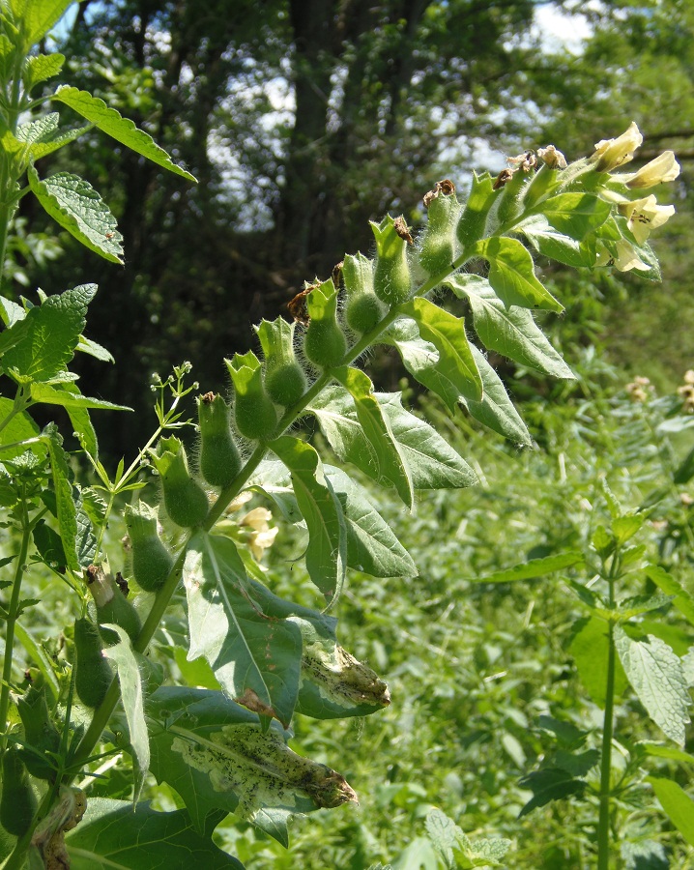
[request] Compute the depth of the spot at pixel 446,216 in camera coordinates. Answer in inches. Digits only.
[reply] 14.4
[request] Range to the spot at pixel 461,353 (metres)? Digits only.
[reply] 0.346
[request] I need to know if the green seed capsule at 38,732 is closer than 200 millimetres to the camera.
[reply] no
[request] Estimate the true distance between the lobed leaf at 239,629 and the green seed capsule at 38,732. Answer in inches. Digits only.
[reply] 2.4
